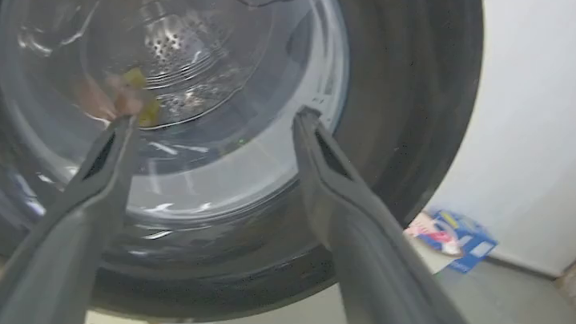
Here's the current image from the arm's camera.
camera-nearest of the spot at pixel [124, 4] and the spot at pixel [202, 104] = The spot at pixel [124, 4]
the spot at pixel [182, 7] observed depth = 37.0 centimeters
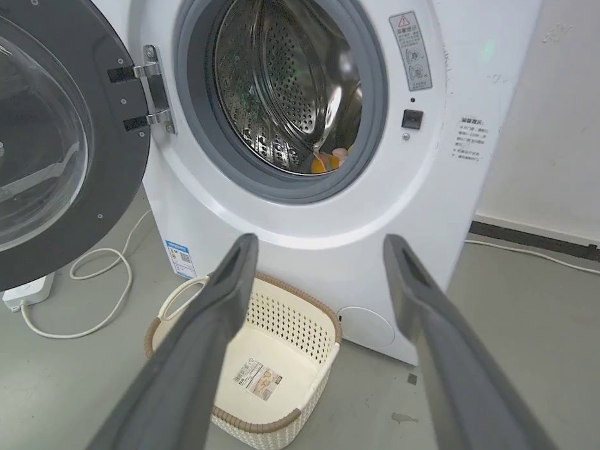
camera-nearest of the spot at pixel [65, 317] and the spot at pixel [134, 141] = The spot at pixel [134, 141]
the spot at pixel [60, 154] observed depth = 39.8 centimeters
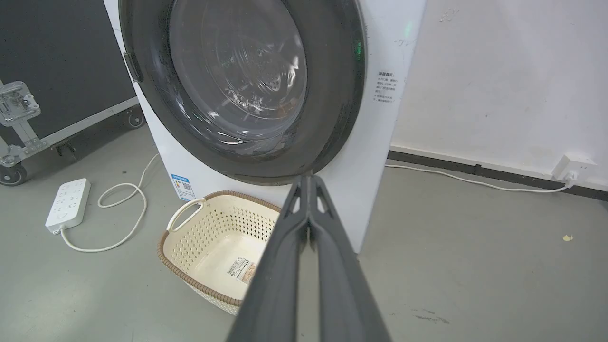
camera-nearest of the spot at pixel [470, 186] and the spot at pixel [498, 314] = The spot at pixel [498, 314]
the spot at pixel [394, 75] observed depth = 34.6 centimeters
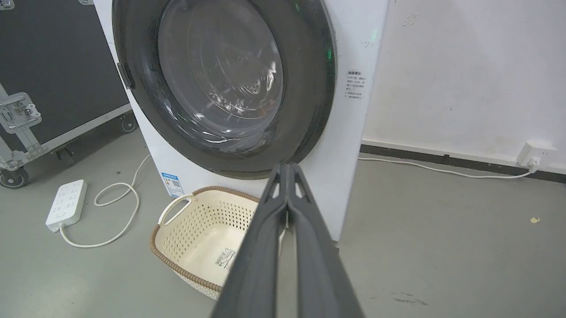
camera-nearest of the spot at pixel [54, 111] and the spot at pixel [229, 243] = The spot at pixel [229, 243]
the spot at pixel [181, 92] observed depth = 53.3 centimeters
